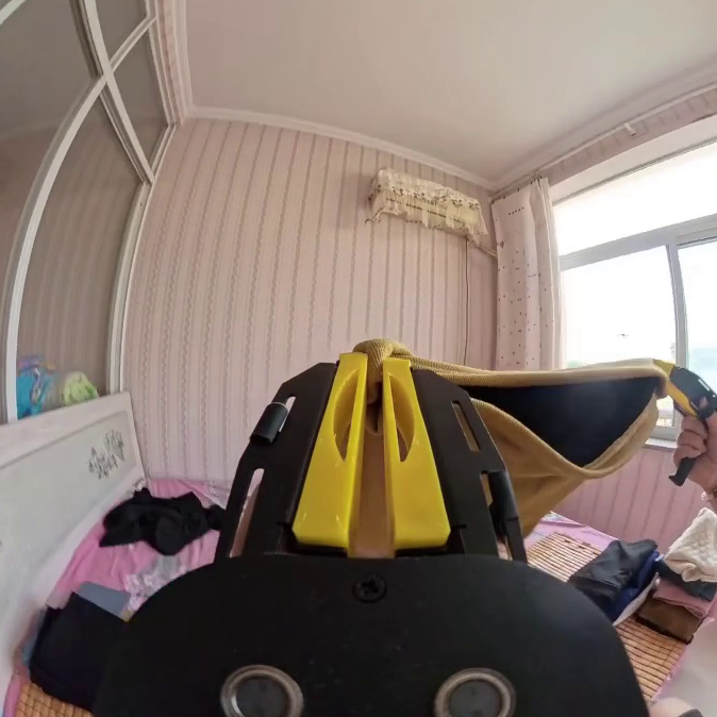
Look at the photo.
> Quick one: depth of the spot at (227, 274)?
1.60 m
> Which sits in front relative to the camera, the spot at (429, 279) or the spot at (193, 188)?
the spot at (193, 188)
> How far are the spot at (227, 274) and the spot at (193, 188) from each other?
0.62 m
> distance from camera to the spot at (388, 160)?
2.04 m
> Which of these is closer to the viewer: the spot at (545, 155) or the spot at (180, 344)?
the spot at (180, 344)
> Depth estimate for the spot at (334, 126), please.
1.78 m
> Estimate the distance that separates the spot at (180, 344) and the spot at (545, 155).
3.06 m
